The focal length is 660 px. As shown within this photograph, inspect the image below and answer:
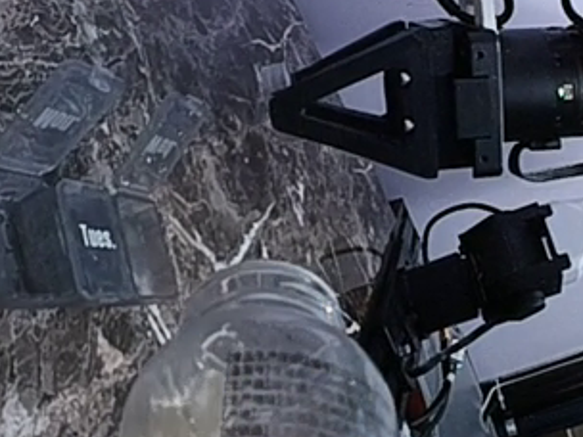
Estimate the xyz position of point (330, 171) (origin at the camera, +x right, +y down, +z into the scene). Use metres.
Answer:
(0.033, -0.039, 0.554)

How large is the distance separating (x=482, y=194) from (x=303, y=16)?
29.7 cm

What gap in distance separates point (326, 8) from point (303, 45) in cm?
12.7

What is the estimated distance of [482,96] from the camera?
270 millimetres

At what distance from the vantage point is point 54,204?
191 mm

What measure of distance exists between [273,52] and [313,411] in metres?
0.471

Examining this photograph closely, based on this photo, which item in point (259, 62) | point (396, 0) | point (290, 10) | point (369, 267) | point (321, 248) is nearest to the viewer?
point (321, 248)

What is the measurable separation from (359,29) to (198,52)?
0.393 m

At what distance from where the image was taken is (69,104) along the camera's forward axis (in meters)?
0.173

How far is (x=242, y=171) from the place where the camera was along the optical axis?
38.9 centimetres

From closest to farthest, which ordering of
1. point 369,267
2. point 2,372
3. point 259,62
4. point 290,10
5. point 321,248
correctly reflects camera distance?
1. point 2,372
2. point 321,248
3. point 259,62
4. point 369,267
5. point 290,10

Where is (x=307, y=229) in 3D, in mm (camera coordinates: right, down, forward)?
(11, 7, 453)

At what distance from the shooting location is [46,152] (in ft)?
0.602

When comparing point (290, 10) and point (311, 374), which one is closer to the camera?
point (311, 374)

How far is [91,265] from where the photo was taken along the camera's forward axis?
19.5 cm

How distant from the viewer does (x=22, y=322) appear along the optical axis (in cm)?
18.9

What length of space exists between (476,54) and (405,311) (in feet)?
1.077

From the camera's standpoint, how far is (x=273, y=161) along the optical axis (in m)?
0.436

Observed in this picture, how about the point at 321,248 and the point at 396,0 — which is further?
the point at 396,0

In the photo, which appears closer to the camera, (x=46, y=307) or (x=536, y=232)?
(x=46, y=307)

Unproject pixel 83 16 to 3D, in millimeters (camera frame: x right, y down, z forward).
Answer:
(-95, -94, 285)

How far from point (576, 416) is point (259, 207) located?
0.633m

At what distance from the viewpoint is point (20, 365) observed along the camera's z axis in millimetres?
182
